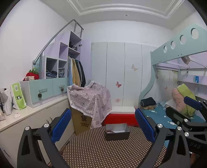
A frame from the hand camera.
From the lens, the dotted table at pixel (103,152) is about 311 mm away.
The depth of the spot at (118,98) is 1799 mm.
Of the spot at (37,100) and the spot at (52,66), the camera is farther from the spot at (52,66).
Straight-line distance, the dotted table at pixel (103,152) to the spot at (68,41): 1617 mm.
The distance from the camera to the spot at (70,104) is 1088 mm.
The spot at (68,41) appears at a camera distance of 1194 mm.
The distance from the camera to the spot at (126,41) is 1608 mm.
